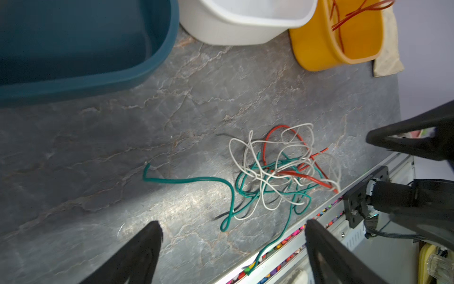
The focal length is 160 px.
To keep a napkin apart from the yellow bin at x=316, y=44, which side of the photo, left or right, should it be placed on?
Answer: left
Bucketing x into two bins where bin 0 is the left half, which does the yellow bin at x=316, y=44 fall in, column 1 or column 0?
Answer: column 1
